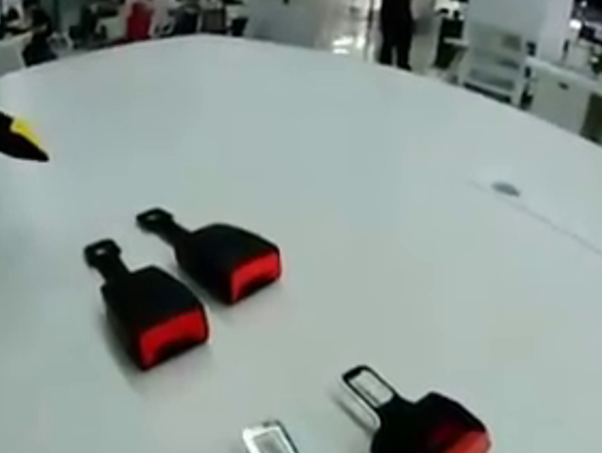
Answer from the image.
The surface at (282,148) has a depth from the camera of 58.9 cm.
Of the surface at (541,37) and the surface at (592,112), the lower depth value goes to the surface at (592,112).
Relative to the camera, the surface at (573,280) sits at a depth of 38.4 cm.
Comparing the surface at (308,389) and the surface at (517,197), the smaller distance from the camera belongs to the surface at (308,389).
